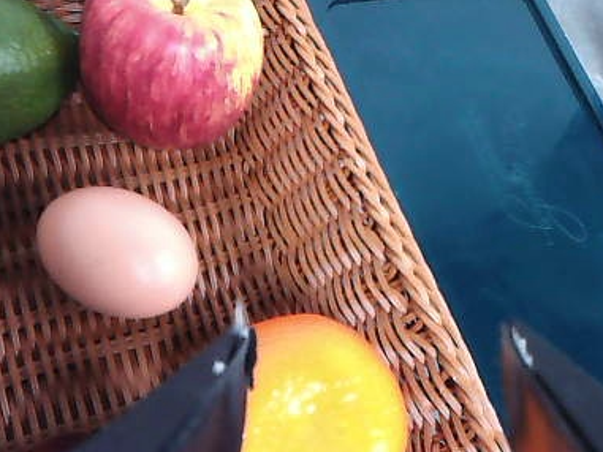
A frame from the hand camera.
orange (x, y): (315, 433)
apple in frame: true
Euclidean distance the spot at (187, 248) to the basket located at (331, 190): 6.3 centimetres
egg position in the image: (116, 253)
